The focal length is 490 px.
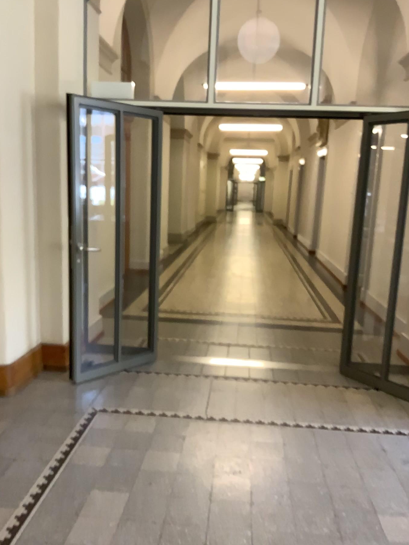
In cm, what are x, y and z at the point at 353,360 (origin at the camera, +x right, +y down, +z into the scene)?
(131, 77, 434)

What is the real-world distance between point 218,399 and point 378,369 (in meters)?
1.45

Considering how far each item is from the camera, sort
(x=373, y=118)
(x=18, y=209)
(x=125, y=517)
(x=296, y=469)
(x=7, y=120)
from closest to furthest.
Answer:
(x=125, y=517) → (x=296, y=469) → (x=7, y=120) → (x=18, y=209) → (x=373, y=118)

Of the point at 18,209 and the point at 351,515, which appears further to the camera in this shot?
the point at 18,209

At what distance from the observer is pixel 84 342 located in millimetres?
3965

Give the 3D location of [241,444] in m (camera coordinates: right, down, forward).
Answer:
(0.22, 1.03, 2.96)

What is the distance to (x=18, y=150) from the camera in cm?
352

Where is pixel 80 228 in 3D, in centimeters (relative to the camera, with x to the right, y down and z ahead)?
(-88, -31, 349)

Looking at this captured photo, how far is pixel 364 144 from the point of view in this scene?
3.83m

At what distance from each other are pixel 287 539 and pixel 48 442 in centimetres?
149

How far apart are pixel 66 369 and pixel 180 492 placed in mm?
1730

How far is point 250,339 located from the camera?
4.96 metres

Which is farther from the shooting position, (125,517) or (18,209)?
(18,209)

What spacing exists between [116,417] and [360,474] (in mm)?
1539

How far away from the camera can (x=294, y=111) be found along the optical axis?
3.99 m

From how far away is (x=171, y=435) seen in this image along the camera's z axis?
302cm

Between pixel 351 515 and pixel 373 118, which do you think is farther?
pixel 373 118

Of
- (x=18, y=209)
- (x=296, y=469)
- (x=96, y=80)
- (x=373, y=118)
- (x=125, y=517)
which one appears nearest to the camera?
(x=125, y=517)

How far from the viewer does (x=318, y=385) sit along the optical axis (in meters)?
3.92

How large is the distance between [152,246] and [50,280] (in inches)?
36.0

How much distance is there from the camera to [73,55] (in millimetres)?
3780

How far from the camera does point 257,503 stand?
2419 mm

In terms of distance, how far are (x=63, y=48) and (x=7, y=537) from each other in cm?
321
